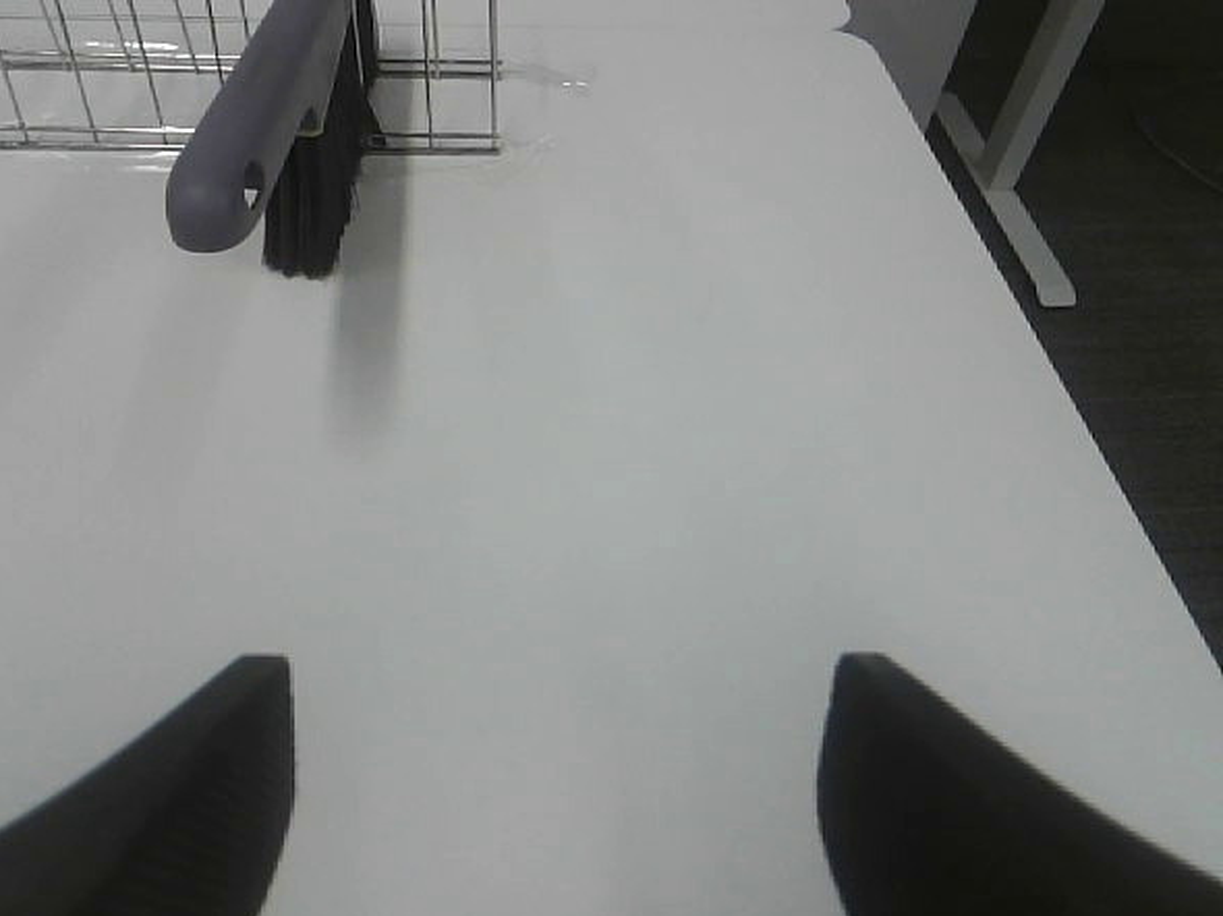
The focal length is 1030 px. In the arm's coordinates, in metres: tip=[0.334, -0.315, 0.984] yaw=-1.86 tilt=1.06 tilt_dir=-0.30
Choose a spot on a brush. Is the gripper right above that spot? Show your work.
Brush: pixel (260, 125)
Where the gripper would land: below the image
Error right in the image ≈ -0.090 m
Error up in the image ≈ 0.241 m
Image right, in the arm's axes = (cos(yaw), sin(yaw)) = (cos(-1.86), sin(-1.86)) = (-0.285, -0.958)
Image up, in the arm's axes = (-sin(yaw), cos(yaw)) = (0.958, -0.285)
Move = error right × image right + error up × image up = -0.090 × (-0.285, -0.958) + 0.241 × (0.958, -0.285) = (0.257, 0.018) m
Goal = tip + move = (0.334, -0.315) + (0.257, 0.018) = (0.591, -0.297) m
Length of the move = √(0.257² + 0.018²) = 0.258 m
Lined up (within 0.02 m)? 0.258 ≥ 0.02, so no
